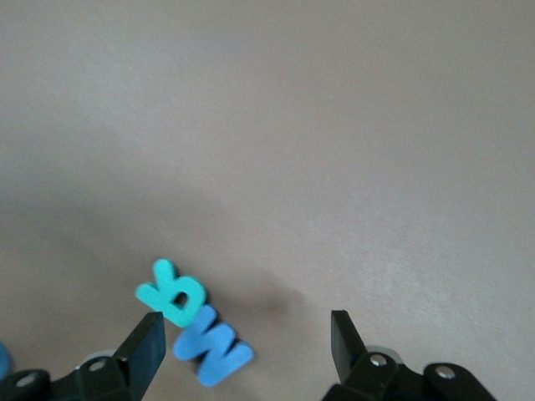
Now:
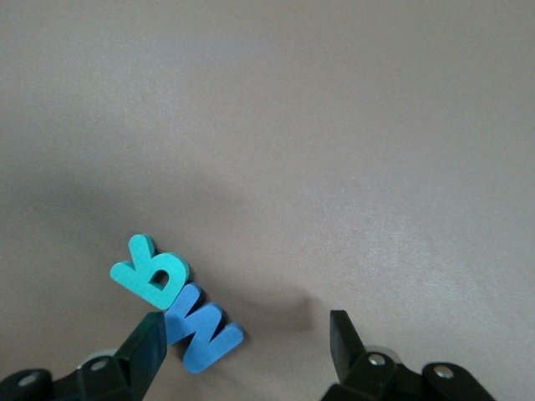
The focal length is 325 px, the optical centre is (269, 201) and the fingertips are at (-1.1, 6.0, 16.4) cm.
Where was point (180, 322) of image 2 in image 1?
[196, 339]
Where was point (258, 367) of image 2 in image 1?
[266, 382]
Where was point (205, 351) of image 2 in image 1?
[219, 366]
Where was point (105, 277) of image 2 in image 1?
[130, 297]
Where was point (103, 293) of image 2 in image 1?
[127, 311]
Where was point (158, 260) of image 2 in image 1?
[179, 283]
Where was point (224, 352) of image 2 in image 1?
[235, 367]
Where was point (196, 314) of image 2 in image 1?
[211, 332]
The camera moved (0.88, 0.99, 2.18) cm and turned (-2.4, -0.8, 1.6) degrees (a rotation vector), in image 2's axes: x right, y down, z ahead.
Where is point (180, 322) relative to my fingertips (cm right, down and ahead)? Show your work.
Match in image 1: (196, 339)
Lens distortion: small
Without the rotation = (196, 339) rotated by (2.4, 0.8, -1.6) degrees = (206, 325)
Disparity in x = 206 − 180 = 26 px
Pixels from centre = 206 − 269 = -63 px
Depth = (focal length × move right − pixels from centre × move ahead) ÷ disparity = (325 × 0.88 − (-63) × 2.18) ÷ 26 = (286 − (-137.34)) ÷ 26 = 423.34 ÷ 26 = 16.3 cm
Right of the camera = (x − centre x) × depth ÷ focal length = (180 − 269) × 16.3 ÷ 325 = -4.5 cm
Down from the camera = (y − centre y) × depth ÷ focal length = (322 − 201) × 16.3 ÷ 325 = 6.1 cm
Offset = (right, down, depth) − fingertips = (-4.5, 6.1, 16.3) − (-1.1, 6.0, 16.4) = (-3.4, 0.1, -0.1) cm
If I closed now, would that point be between the fingertips? maybe
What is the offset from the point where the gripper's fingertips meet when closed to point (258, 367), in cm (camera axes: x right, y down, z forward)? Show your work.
Match in image 1: (266, 382)
Lens distortion: small
Without the rotation = (266, 382) rotated by (2.4, 0.8, -1.6) degrees = (275, 365)
Disparity in x = 275 − 258 = 17 px
Pixels from centre = 275 − 269 = 6 px
Depth = (focal length × move right − pixels from centre × move ahead) ÷ disparity = (325 × 0.88 − 6 × 2.18) ÷ 17 = (286 − 13.08) ÷ 17 = 272.92 ÷ 17 = 16.1 cm
Right of the camera = (x − centre x) × depth ÷ focal length = (258 − 269) × 16.1 ÷ 325 = -0.5 cm
Down from the camera = (y − centre y) × depth ÷ focal length = (367 − 201) × 16.1 ÷ 325 = 8.2 cm
Offset = (right, down, depth) − fingertips = (-0.5, 8.2, 16.1) − (-1.1, 6.0, 16.4) = (0.6, 2.2, -0.3) cm
If I closed now, would that point be between the fingertips? no
